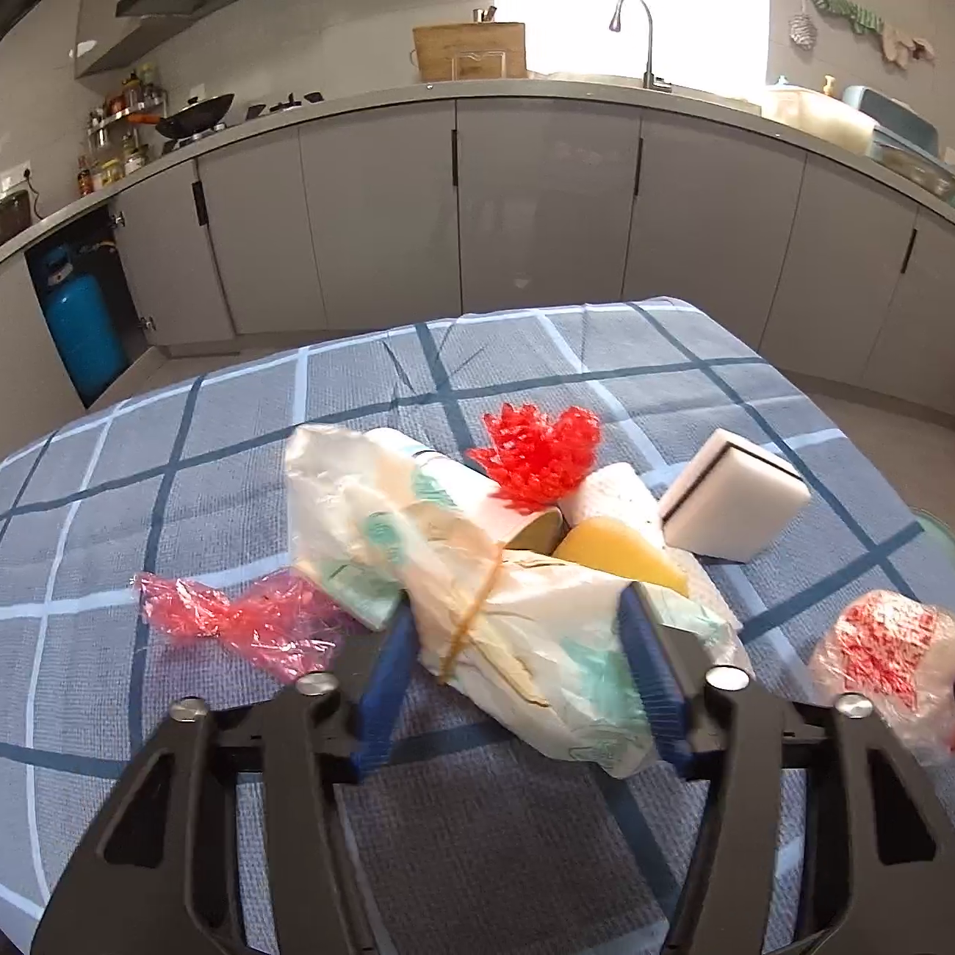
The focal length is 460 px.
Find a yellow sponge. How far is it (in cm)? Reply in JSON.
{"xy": [618, 552], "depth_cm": 16.9}
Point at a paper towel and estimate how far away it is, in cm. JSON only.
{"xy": [618, 500], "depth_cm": 21.8}
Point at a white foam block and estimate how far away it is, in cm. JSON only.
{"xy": [735, 507], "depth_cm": 18.8}
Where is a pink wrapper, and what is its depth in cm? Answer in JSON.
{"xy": [250, 618], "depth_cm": 15.2}
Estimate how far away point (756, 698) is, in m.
0.067
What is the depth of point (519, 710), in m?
0.103
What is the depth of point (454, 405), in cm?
29.5
